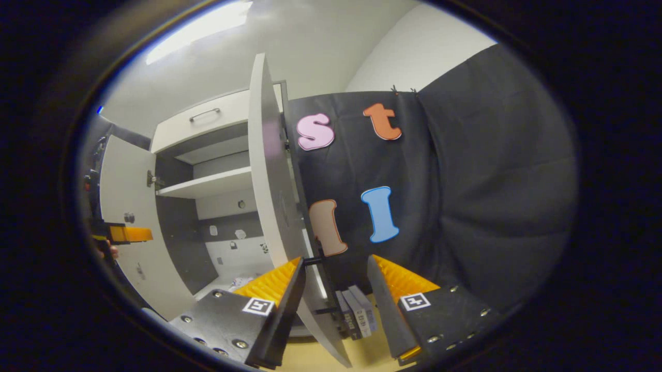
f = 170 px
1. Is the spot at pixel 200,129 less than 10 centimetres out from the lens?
no
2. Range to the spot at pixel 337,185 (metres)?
0.744
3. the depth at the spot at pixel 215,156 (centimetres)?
55.5
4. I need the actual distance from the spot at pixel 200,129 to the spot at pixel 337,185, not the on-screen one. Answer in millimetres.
599
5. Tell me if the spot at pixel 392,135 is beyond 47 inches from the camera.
no
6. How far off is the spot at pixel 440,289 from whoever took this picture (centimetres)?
6.6
